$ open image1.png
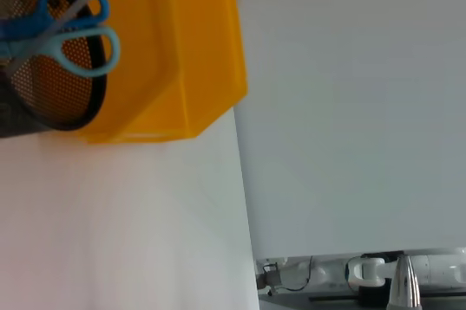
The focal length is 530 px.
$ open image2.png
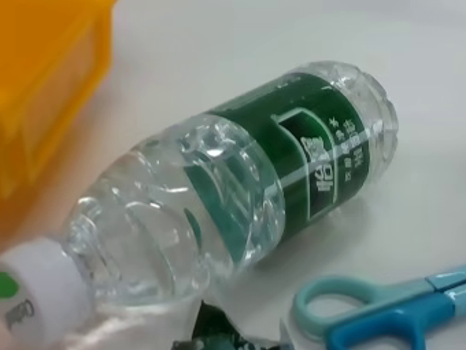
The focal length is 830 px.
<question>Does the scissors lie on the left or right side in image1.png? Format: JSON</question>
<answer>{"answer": "left"}</answer>
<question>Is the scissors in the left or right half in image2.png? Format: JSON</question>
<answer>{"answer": "right"}</answer>
